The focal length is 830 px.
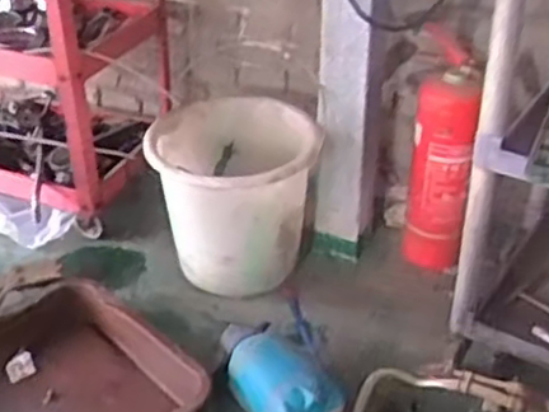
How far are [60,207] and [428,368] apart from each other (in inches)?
33.12

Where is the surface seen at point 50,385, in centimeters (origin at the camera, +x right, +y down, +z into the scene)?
(-39.1, 31.3, 143.4)

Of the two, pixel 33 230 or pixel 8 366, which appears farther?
pixel 33 230

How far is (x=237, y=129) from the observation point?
65.82 inches

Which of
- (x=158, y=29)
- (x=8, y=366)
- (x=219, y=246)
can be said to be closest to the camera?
(x=8, y=366)

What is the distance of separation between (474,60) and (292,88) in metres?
0.514

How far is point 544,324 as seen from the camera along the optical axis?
1.413m

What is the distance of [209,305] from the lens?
1626 millimetres

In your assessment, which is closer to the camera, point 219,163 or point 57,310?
point 57,310

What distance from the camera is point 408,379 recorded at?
4.484 ft

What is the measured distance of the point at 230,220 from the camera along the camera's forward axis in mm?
1530

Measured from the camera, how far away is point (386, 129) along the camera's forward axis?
5.999 feet

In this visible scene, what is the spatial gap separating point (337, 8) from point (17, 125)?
882 millimetres

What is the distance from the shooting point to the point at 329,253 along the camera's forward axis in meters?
1.678

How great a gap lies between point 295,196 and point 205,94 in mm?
531

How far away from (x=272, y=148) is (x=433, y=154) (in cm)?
33.7

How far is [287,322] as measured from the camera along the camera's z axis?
154.4cm

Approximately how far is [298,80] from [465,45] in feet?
1.274

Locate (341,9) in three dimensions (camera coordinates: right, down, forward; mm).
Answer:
(115, -342, 1439)

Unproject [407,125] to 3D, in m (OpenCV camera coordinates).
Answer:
(0.290, -0.178, 1.828)

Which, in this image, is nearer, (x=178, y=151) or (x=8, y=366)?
(x=8, y=366)

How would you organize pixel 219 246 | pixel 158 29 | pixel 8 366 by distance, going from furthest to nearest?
pixel 158 29, pixel 219 246, pixel 8 366

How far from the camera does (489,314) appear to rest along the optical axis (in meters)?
1.416
